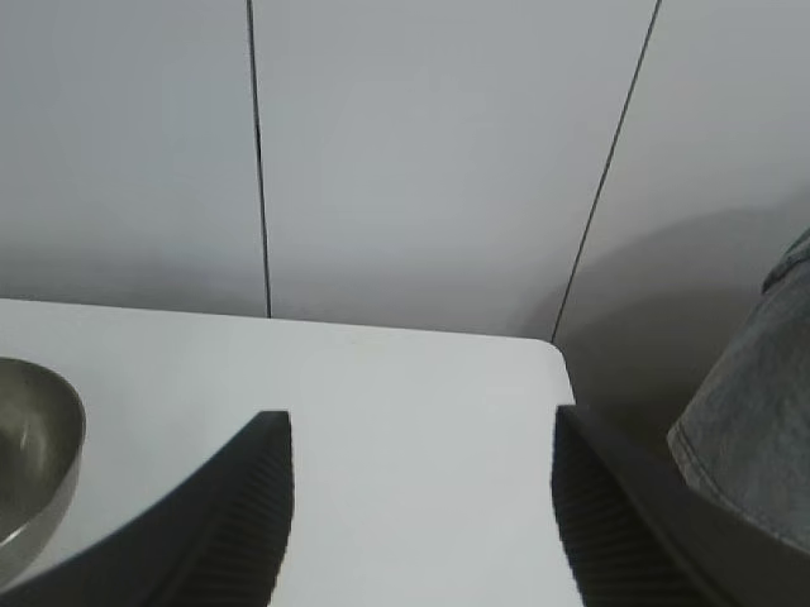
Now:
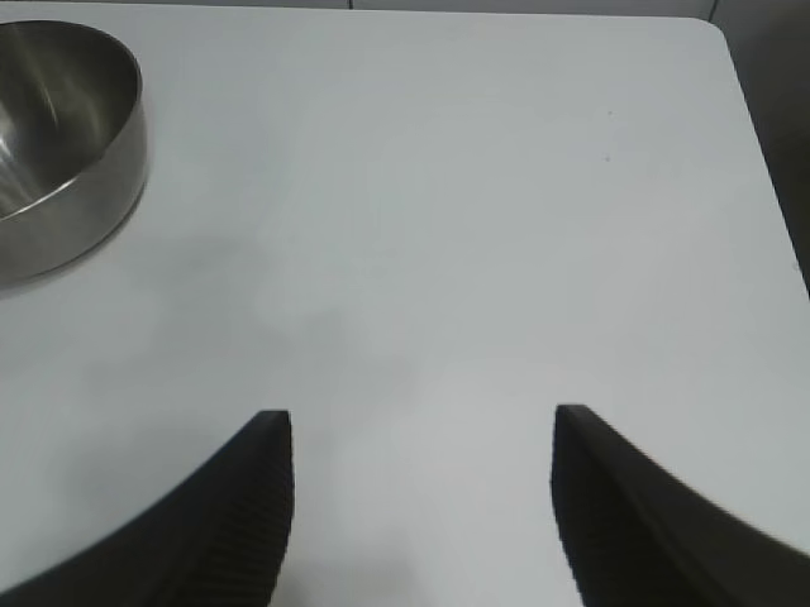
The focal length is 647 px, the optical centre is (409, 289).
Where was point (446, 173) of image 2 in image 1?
[341, 491]
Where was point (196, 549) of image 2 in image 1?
on the gripper
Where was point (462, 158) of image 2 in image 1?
[355, 475]
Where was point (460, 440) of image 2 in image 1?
out of view
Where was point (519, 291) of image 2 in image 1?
out of view
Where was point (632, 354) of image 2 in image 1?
out of view
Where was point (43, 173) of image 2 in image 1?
out of view
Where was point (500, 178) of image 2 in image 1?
[387, 496]
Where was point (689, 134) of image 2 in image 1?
[536, 452]
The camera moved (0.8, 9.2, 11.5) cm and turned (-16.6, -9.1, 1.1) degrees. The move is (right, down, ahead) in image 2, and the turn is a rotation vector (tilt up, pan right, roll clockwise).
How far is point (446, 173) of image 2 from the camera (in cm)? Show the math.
Match in image 1: (341, 491)
Lens distortion: small
With the camera's turn undone = (341, 491) rotated by (16.6, 9.1, -1.1) degrees = (447, 297)
Shift in y = 297 − 173 = 124 px
Pixels from centre = 297 − 289 = 8 px
Depth = (focal length × move down − pixels from centre × move ahead) ÷ shift = (647 × 9.2 − 8 × 11.5) ÷ 124 = (5952.4 − 92) ÷ 124 = 5860.4 ÷ 124 = 47.3 cm
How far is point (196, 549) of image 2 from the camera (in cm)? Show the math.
Match in image 1: it moves with the camera, so can't triangulate
Estimated depth ≈ 7.5 cm
